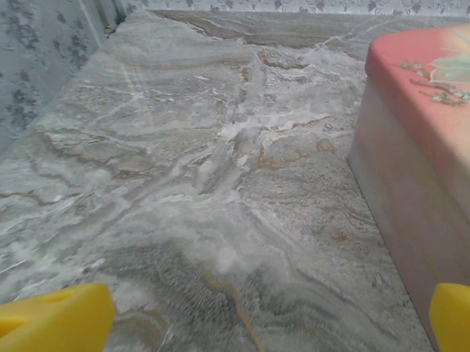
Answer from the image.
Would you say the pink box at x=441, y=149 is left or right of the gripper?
right
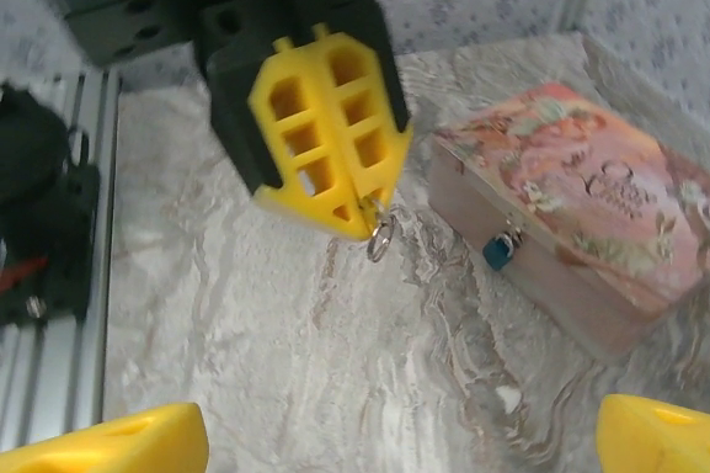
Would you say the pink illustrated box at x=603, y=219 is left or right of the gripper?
right
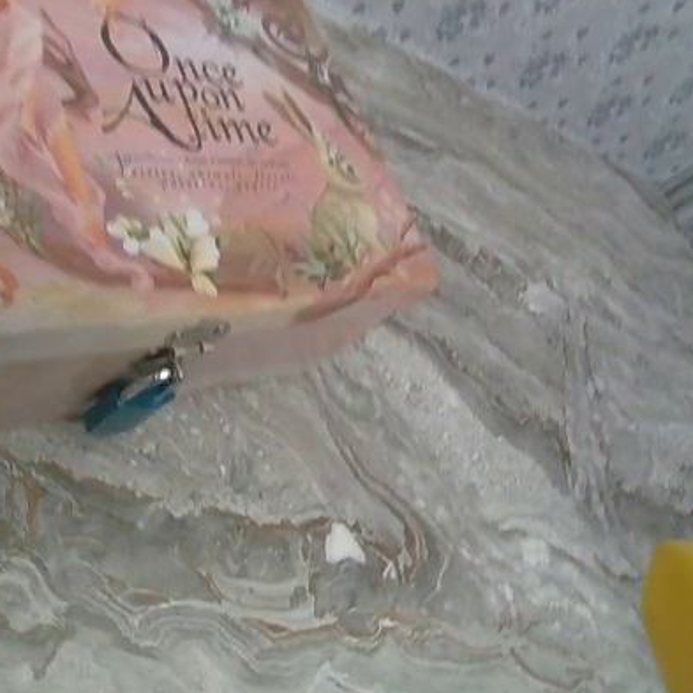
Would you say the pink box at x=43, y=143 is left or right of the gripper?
left
